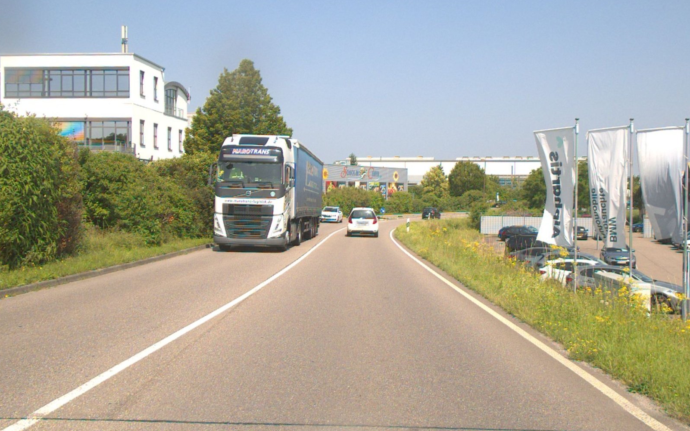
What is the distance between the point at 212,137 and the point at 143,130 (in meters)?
17.6

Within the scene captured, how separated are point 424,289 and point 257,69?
37.3 meters

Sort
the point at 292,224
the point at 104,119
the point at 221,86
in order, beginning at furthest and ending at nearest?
1. the point at 104,119
2. the point at 221,86
3. the point at 292,224

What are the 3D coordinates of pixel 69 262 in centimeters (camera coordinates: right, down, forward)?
(-648, 105, 1654)

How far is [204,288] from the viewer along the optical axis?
43.6ft

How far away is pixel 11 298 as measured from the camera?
472 inches

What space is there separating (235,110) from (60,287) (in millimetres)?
33541

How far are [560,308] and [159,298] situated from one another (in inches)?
262

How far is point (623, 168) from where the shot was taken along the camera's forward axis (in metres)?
21.2

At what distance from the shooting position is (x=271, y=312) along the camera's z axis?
33.6 feet

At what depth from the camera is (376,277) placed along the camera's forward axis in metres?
15.5

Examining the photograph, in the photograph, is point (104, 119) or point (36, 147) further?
point (104, 119)

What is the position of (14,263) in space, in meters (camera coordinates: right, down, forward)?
(-6.73, 0.92, 14.34)

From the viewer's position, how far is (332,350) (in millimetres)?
7531

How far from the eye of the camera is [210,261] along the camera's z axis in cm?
2010

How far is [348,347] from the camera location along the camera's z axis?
25.3ft

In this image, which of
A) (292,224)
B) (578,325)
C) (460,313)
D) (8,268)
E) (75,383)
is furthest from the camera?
(292,224)

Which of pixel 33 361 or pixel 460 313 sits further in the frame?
pixel 460 313

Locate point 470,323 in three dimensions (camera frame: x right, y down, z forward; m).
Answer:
(1.68, 1.38, 9.34)

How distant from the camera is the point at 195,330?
8.70 m

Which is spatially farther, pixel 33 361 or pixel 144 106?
pixel 144 106

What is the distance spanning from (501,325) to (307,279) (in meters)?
6.67

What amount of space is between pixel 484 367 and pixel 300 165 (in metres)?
21.2
